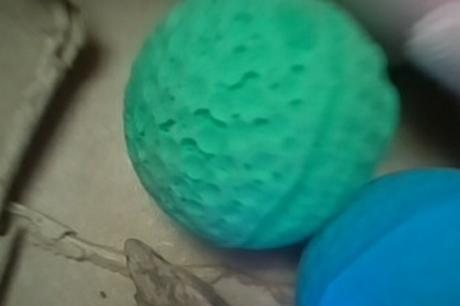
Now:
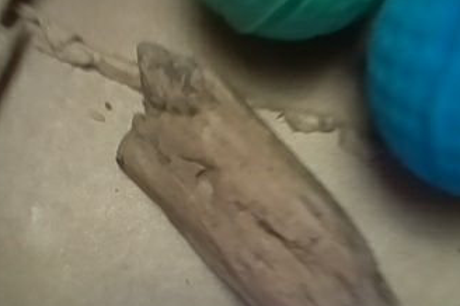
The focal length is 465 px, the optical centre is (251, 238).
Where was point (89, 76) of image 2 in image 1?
[83, 267]
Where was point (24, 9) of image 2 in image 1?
[16, 207]
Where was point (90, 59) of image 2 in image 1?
[82, 253]
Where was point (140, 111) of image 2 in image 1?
[133, 305]
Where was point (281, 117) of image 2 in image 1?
[266, 293]
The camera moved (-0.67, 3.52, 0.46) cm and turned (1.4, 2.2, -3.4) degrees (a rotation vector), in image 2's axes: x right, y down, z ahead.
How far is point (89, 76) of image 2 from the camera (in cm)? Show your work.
In image 1: (83, 267)
Lens distortion: small
With the camera's turn undone = (83, 267) rotated by (-1.4, -2.2, 3.4) degrees = (60, 268)
Shift in y = 268 - 76 = 192 px
Pixels from centre = 268 - 238 = 30 px
Depth = (focal length * move down - pixels from centre * move ahead) / shift = (465 * 3.52 - 30 * 0.46) / 192 = (1636.8 - 13.8) / 192 = 1623 / 192 = 8.5 cm
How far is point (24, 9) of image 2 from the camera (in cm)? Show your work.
In image 1: (16, 207)
Lens distortion: too large to triangulate
Estimated depth: about 8.2 cm
